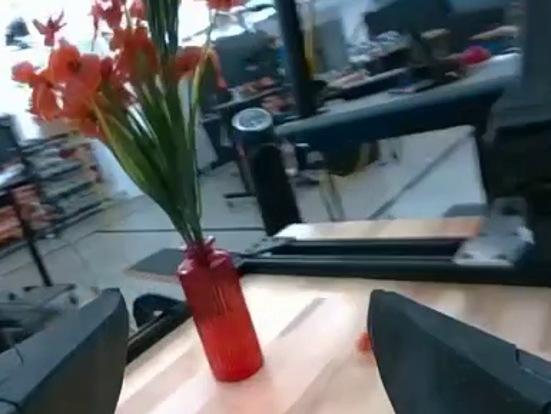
**Question:** Estimate the distance from the camera to pixel (498, 300).
A. 450mm
B. 900mm
C. 225mm
**Answer:** A. 450mm

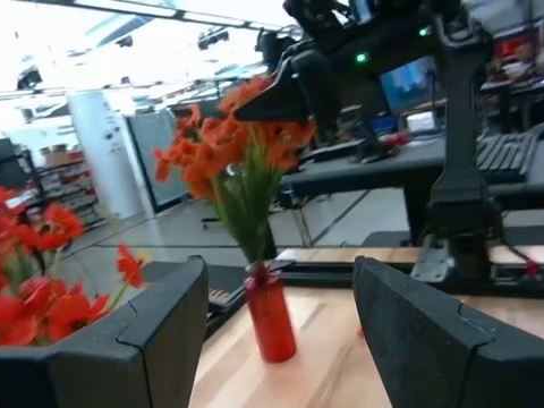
**Question:** Estimate the distance from the camera to pixel (391, 215).
A. 3510mm
B. 1775mm
**Answer:** A. 3510mm

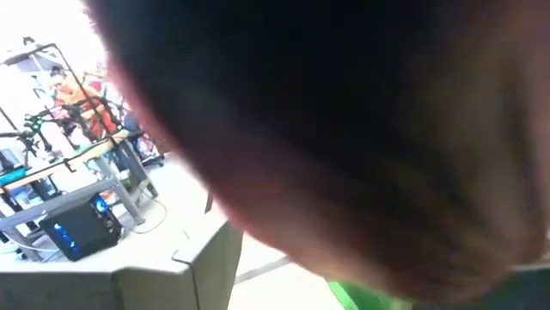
**Question:** Estimate the distance from the camera to pixel (53, 208).
A. 2625mm
B. 11144mm
C. 1274mm
D. 5409mm
**Answer:** A. 2625mm

